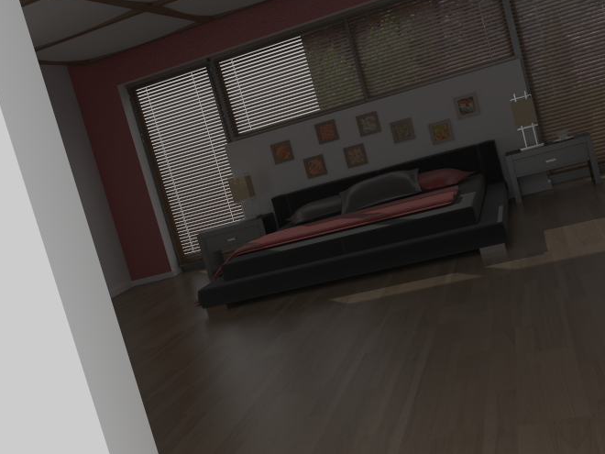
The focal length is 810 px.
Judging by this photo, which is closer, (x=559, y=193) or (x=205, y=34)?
(x=559, y=193)

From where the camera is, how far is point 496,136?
7556 mm

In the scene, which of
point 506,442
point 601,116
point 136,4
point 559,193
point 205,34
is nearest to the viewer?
point 506,442

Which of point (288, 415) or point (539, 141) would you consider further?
point (539, 141)

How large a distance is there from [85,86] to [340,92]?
270cm

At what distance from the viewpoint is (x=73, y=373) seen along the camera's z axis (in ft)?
5.68

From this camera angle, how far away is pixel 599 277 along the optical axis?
403cm

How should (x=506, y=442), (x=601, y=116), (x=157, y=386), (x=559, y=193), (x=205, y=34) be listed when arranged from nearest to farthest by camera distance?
(x=506, y=442)
(x=157, y=386)
(x=559, y=193)
(x=601, y=116)
(x=205, y=34)

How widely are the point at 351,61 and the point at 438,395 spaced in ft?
18.3

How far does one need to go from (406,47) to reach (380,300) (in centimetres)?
378

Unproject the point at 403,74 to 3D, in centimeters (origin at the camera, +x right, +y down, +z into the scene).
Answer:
(97, -146, 793)

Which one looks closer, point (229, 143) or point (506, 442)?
point (506, 442)

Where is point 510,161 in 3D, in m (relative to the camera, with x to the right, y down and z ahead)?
(1.78, -0.56, 7.13)

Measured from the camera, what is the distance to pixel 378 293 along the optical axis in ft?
16.4

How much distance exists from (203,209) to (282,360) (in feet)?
15.8

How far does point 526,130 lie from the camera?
7485 millimetres

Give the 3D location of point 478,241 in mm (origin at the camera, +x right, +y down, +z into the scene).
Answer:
(1131, 97, 5306)

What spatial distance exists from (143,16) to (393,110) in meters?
2.47

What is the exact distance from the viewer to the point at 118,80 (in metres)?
8.46

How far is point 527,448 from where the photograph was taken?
2.35 m

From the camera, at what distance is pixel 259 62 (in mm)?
8247

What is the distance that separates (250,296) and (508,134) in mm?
3140

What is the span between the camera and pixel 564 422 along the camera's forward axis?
2471 millimetres
